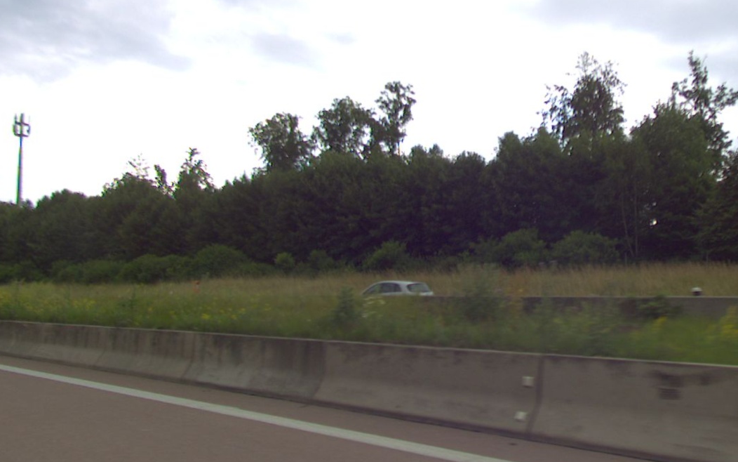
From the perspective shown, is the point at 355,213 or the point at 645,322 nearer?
the point at 645,322

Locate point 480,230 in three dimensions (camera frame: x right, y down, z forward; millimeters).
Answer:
(8967, -43, 55429)

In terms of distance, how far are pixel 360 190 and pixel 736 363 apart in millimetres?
62967

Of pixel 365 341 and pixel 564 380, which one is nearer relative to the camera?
pixel 564 380

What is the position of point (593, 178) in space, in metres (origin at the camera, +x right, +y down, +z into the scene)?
(15.95, -3.64, 48.37)

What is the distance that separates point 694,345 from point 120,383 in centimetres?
965

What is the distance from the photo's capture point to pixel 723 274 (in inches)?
1235

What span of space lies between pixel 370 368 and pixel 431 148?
59492 millimetres

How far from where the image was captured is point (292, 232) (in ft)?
229

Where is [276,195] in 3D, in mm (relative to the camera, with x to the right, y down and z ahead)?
(-8893, -3332, 71683)

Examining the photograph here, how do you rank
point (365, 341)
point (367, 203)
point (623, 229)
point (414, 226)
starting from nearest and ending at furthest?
point (365, 341) < point (623, 229) < point (414, 226) < point (367, 203)

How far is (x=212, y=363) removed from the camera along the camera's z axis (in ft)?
37.6

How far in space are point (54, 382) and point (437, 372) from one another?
7903mm

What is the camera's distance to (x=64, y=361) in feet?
51.1

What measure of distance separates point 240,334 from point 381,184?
5590 centimetres

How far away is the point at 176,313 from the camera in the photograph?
14.2m

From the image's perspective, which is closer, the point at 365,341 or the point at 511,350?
the point at 511,350

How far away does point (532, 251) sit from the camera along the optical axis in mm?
43188

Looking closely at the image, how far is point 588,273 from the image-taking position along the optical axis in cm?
3709

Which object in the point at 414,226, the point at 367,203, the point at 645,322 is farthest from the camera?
the point at 367,203

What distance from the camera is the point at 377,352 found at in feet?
28.2

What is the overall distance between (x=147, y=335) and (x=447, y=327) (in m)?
6.89

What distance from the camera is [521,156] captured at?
5048 centimetres
